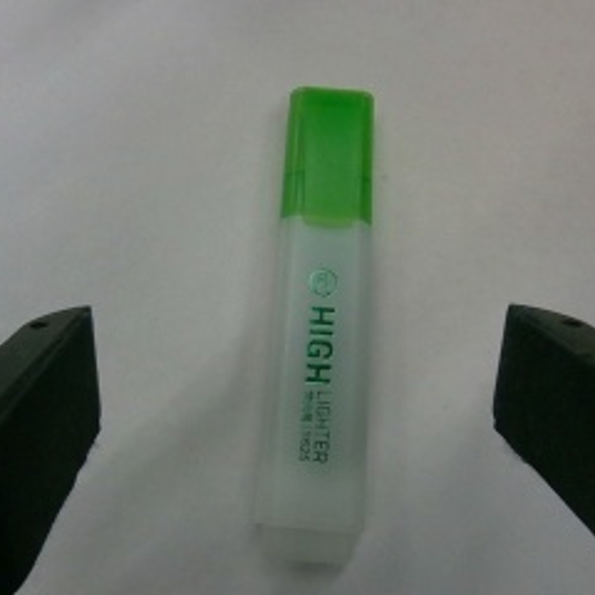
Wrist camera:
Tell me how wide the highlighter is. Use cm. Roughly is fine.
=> approximately 2 centimeters
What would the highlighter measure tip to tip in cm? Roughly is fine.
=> approximately 12 centimeters
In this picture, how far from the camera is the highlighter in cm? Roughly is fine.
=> approximately 12 centimeters
